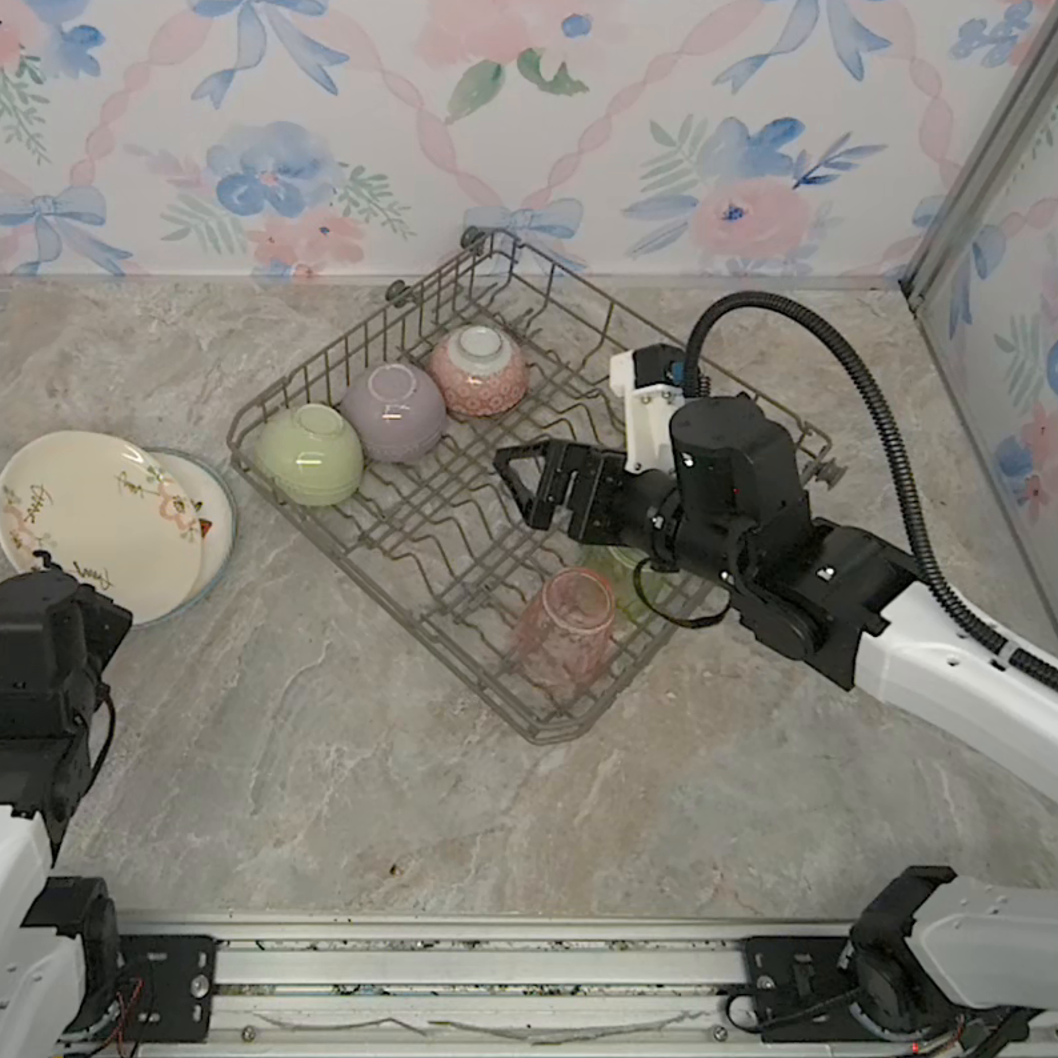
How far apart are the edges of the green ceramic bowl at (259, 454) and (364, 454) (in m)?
0.105
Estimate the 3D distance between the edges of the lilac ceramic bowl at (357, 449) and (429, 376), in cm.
10.7
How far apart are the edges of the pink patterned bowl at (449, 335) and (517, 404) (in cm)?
10.6
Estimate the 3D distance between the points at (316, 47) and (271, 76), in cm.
6.0
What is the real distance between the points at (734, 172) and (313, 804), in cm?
81.8
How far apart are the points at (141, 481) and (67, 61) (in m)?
0.445
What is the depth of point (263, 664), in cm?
91.9
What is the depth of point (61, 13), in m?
0.995
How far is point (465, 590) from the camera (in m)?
0.964
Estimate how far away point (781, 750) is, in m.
0.876
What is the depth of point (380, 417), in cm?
104.8
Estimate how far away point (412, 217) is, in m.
1.201
